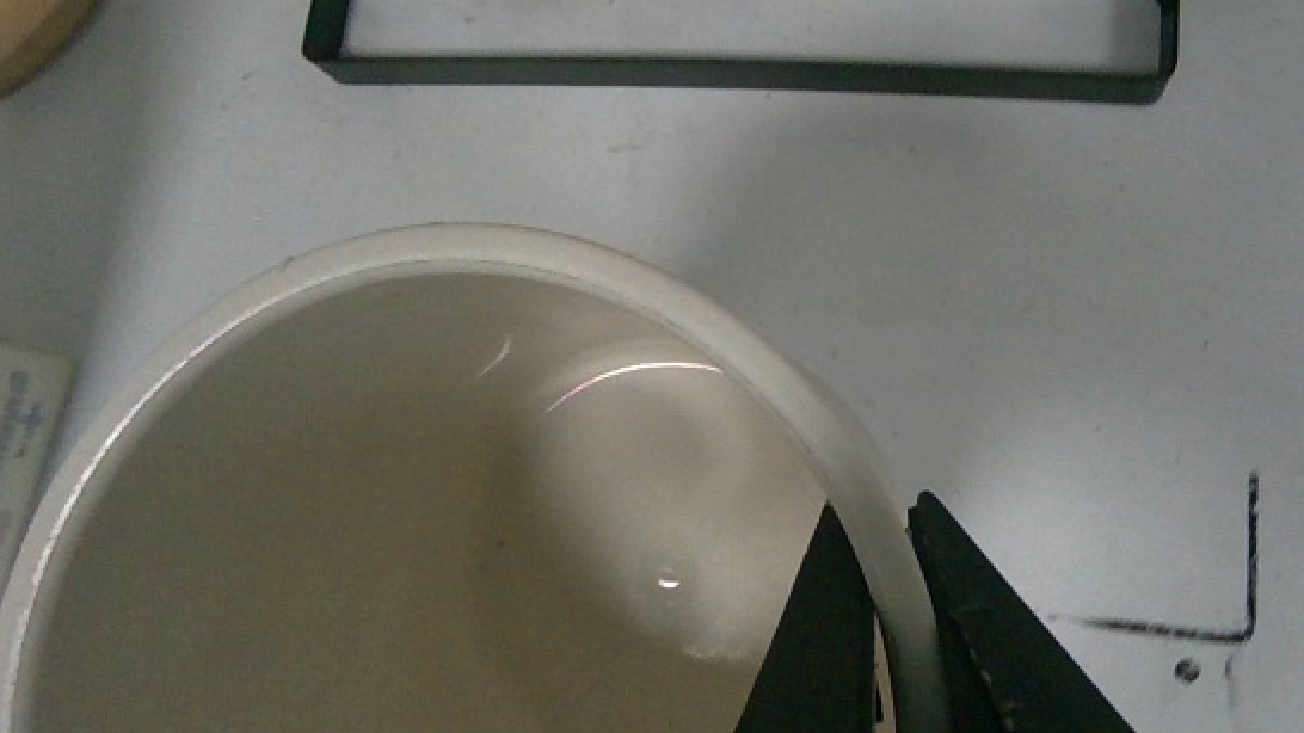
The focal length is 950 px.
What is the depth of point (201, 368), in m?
0.09
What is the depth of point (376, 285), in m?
0.09
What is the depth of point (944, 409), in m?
0.22
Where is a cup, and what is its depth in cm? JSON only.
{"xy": [411, 571], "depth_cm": 14.3}
